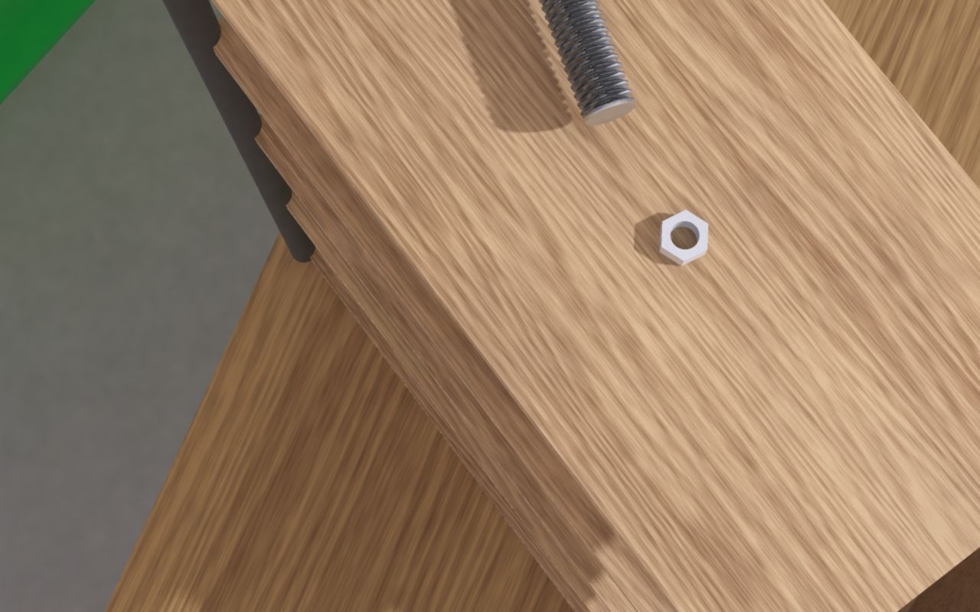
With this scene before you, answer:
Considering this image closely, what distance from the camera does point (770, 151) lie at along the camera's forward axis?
654mm

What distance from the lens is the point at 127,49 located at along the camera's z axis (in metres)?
2.119

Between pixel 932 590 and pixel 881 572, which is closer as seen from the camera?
pixel 881 572

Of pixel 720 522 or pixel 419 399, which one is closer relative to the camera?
pixel 720 522

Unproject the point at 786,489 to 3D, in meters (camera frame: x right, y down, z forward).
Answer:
(0.102, 0.064, 0.630)

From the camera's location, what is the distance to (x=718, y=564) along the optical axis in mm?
625

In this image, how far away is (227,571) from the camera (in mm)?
1198

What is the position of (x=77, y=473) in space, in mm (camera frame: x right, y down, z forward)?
(-457, 185, 2024)

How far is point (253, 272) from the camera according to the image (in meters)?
2.067

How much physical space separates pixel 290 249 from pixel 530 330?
0.585 meters

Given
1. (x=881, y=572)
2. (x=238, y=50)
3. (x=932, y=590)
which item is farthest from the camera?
(x=932, y=590)

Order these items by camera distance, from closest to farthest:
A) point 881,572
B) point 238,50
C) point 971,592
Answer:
point 881,572 < point 238,50 < point 971,592

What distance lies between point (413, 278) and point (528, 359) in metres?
0.161

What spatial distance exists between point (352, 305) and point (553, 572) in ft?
0.728

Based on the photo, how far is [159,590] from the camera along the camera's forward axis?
1195mm

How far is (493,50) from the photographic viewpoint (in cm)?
66.1

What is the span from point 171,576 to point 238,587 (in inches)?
1.75

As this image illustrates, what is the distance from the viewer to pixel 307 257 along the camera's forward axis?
1.225 metres

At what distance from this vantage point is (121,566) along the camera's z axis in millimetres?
2004

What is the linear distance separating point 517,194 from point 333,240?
0.991 feet

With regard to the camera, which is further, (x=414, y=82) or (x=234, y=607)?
(x=234, y=607)

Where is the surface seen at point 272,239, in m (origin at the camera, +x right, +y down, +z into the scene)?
(-0.247, -0.076, 2.075)

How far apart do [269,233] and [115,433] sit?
0.282 metres
